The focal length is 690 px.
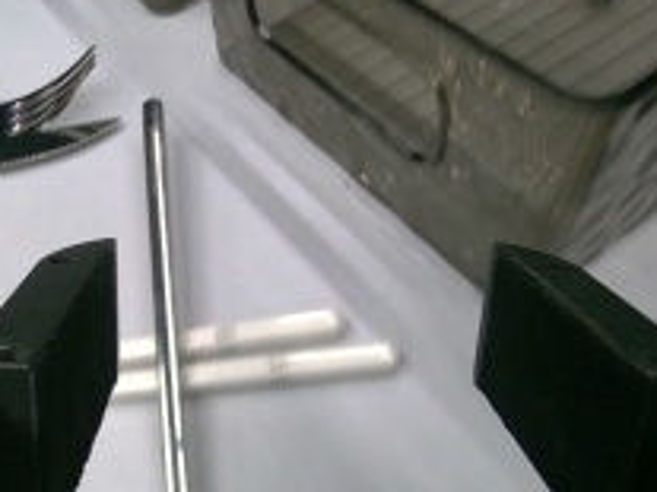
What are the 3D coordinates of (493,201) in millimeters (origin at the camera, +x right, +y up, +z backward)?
(39, 11, -175)

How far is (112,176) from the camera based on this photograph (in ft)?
0.76

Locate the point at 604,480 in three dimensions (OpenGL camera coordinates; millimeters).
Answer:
(30, -26, -81)

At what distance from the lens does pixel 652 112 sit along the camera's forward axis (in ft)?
0.49

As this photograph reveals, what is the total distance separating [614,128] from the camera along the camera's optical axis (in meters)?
0.14

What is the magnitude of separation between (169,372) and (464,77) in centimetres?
10.6

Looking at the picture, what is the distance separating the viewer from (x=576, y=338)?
0.279 feet

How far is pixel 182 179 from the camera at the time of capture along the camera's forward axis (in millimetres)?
229

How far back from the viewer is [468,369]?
7.41 inches

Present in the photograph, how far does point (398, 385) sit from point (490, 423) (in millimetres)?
24

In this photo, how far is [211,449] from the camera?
175mm

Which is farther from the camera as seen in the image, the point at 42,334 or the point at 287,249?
the point at 287,249

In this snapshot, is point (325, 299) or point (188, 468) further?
point (325, 299)

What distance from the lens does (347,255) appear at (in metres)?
0.21

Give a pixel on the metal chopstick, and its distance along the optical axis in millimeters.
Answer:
(163,334), 190 millimeters

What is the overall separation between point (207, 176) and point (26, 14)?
0.13 m

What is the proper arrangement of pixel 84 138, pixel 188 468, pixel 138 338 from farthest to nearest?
pixel 84 138
pixel 138 338
pixel 188 468
